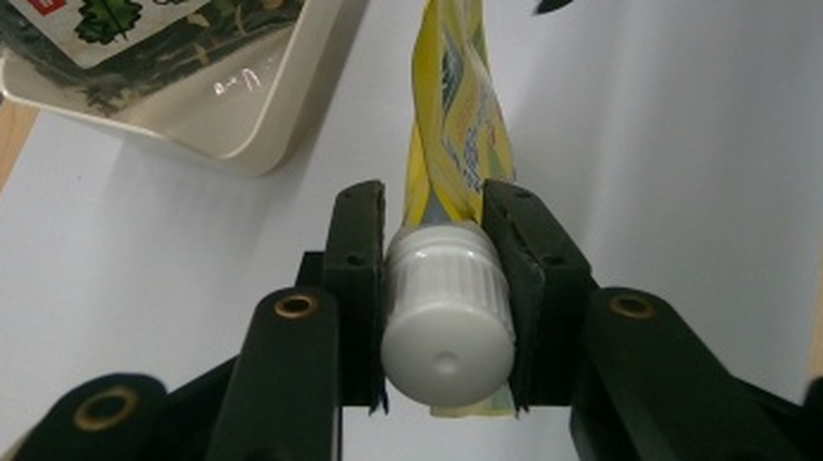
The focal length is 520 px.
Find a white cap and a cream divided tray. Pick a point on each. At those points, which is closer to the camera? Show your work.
White cap: pixel (450, 333), depth ≈ 8.0 cm
Cream divided tray: pixel (229, 112), depth ≈ 33.9 cm
Compare the depths: 8.0 < 33.9
Closer: white cap
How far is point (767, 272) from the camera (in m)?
0.24
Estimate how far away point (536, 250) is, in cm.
8.2
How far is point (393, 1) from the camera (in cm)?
33.6
